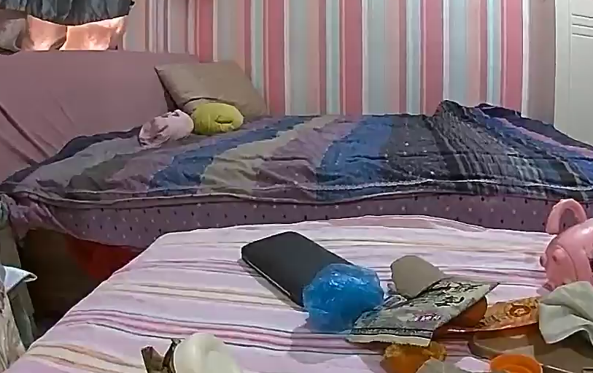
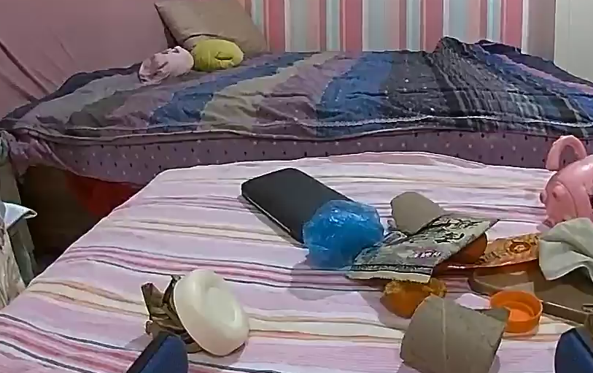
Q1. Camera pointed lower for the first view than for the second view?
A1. No.

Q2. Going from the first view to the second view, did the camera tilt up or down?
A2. Down.

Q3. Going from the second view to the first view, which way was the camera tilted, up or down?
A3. Up.

